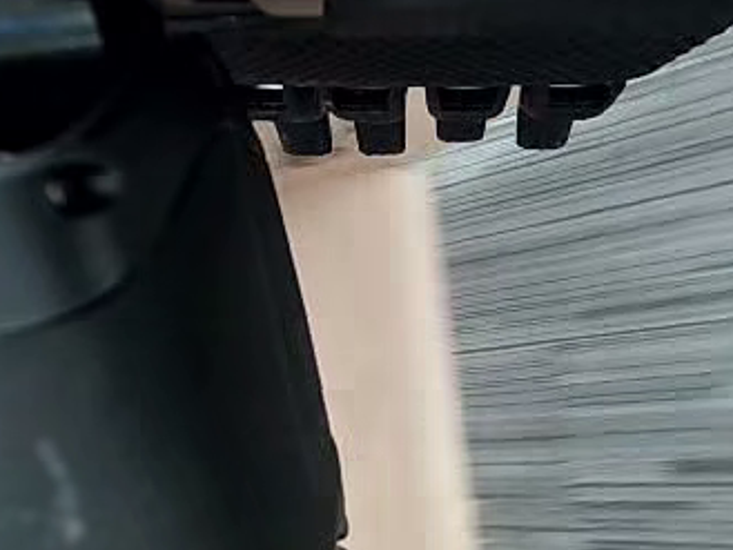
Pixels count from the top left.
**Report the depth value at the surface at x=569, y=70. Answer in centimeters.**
It's about 7.8cm away.

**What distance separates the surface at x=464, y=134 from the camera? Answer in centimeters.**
13.8cm from the camera.

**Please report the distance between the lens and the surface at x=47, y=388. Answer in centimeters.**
The camera is 5.0cm from the surface at x=47, y=388.

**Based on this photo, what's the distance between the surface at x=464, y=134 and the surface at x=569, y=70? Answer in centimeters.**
Approximately 6.1cm.

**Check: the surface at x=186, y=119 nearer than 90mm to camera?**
Yep.

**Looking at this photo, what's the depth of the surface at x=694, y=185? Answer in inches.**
That's 22.2in.

